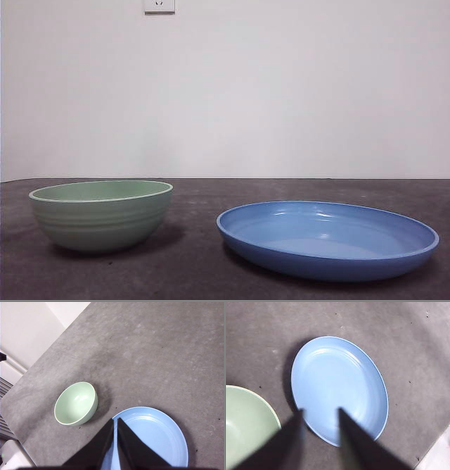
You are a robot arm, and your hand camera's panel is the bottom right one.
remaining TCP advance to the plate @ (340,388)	309 millimetres
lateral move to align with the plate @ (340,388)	right 33 millimetres
